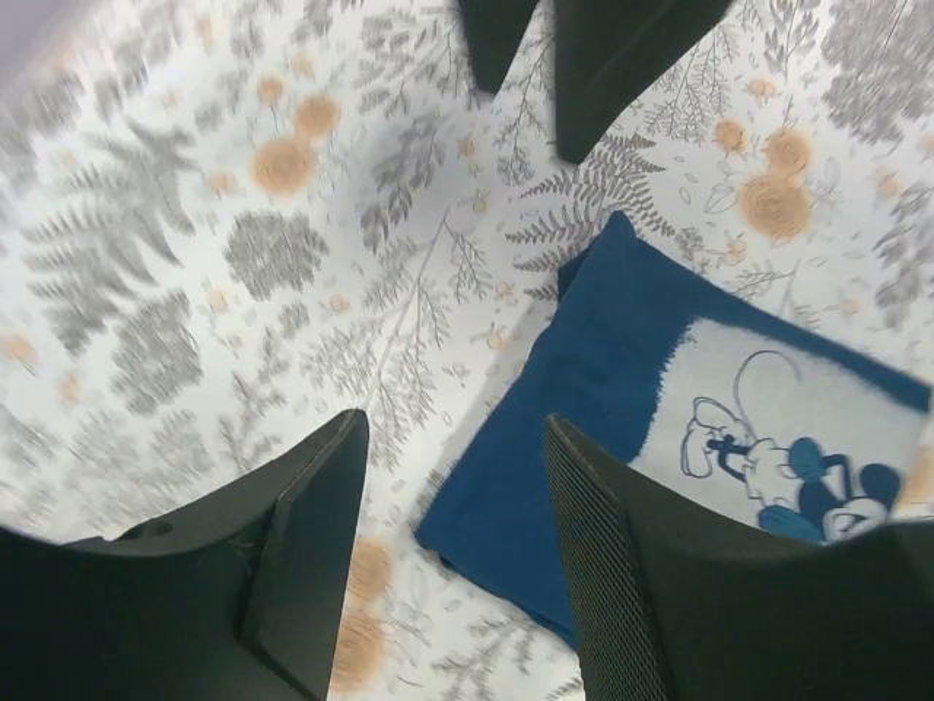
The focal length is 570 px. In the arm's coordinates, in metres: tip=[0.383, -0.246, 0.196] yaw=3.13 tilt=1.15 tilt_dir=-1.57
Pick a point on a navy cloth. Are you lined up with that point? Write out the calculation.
Navy cloth: pixel (763, 400)
Spot straight below the gripper: (461, 469)
Gap right in the image ≈ 0.163 m
Gap up in the image ≈ 0.037 m
Image right, in the arm's axes = (cos(yaw), sin(yaw)) = (cos(3.13), sin(3.13)) = (-1.000, 0.012)
Image up, in the arm's axes = (-sin(yaw), cos(yaw)) = (-0.012, -1.000)
Move = gap right × image right + gap up × image up = 0.163 × (-1.000, 0.012) + 0.037 × (-0.012, -1.000) = (-0.163, -0.035) m
Goal = tip + move = (0.383, -0.246) + (-0.163, -0.035) = (0.220, -0.281) m
Distance to move = √((-0.163)² + (-0.035)²) = 0.167 m
Lined up (within 0.02 m)? 0.167 ≥ 0.02, so no
